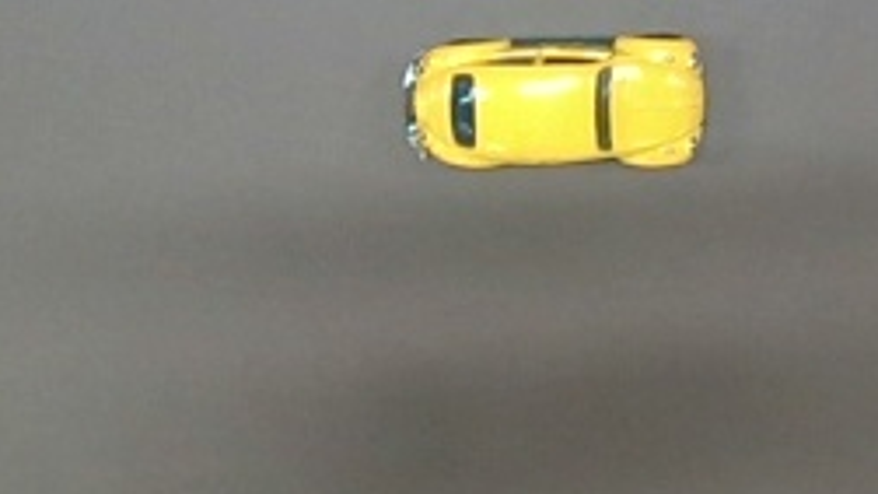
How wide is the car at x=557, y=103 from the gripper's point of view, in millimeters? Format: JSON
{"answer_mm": 44}
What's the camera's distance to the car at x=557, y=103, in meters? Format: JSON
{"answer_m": 0.477}
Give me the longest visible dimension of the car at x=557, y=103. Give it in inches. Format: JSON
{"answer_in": 4.2}
